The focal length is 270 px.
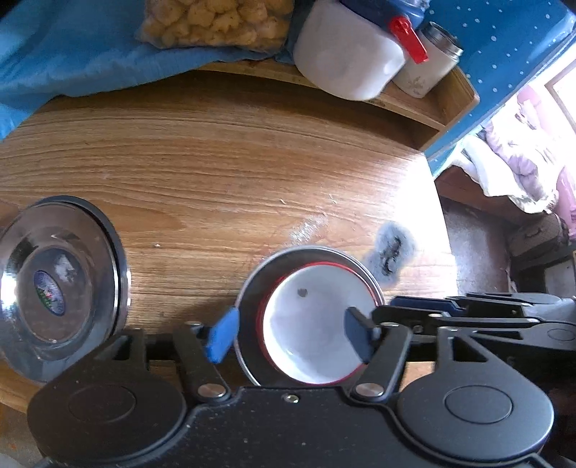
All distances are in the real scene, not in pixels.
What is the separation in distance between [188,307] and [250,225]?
9.7 cm

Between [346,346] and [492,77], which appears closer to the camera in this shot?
[346,346]

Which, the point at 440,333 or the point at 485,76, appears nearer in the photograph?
the point at 440,333

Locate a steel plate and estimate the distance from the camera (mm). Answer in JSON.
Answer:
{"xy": [251, 284], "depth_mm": 184}

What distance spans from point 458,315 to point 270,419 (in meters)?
0.163

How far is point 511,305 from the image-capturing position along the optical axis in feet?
0.441

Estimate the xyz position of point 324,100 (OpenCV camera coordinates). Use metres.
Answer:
(0.048, -0.209, 0.344)

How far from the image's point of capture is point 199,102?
282 mm

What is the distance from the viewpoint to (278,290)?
0.180m

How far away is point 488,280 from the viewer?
1210 mm

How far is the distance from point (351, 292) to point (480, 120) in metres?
0.420

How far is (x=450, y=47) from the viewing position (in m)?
0.214

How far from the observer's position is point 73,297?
17.4cm

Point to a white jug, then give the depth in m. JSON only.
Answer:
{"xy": [345, 58], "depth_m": 0.201}

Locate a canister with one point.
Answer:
(428,64)

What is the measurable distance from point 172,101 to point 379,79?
0.791 ft

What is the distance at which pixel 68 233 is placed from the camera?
0.581ft

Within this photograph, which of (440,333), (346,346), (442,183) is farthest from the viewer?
(442,183)

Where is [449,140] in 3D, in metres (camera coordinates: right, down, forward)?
(0.300, -0.201, 0.418)

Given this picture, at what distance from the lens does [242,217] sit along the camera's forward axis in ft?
0.832
